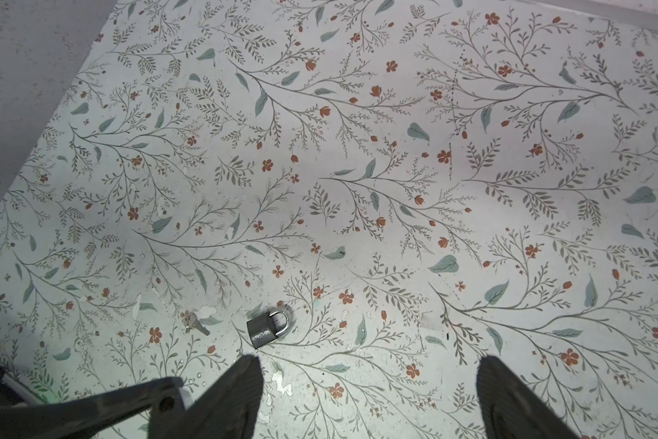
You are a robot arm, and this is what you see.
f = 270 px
lateral delta fingertips to the padlock at <263, 333>
Roughly is fine. -> left by 12 centimetres
How much further along its pointing direction must the tool tip go to reach the level of the padlock at <263, 333>? Roughly is fine. -> 17 centimetres
